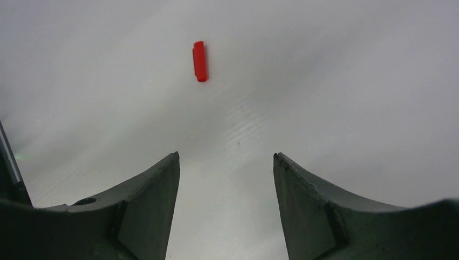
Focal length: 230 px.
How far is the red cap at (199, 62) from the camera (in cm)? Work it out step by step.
Physical size ≈ 4.2 cm
Edge pixels: (198, 42), (201, 81)
Size in the image = √((201 - 198)² + (81 - 42)²) = 39 px
Distance from the camera = focal length · physical size / size in the image = 230 · 4.2 / 39 = 24.8 cm
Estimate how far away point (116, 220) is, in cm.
6.6
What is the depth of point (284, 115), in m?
0.226
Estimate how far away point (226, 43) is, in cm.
24.6
